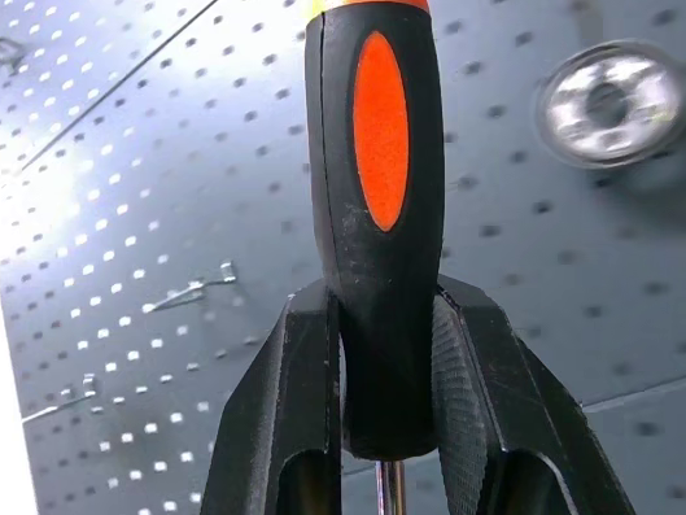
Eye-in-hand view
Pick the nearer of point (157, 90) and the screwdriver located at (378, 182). screwdriver located at (378, 182)
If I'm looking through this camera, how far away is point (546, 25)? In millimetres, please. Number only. 235
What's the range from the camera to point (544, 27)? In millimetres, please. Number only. 236
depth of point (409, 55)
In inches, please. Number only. 3.2
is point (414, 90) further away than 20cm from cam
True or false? False
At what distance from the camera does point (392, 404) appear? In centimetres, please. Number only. 8.8
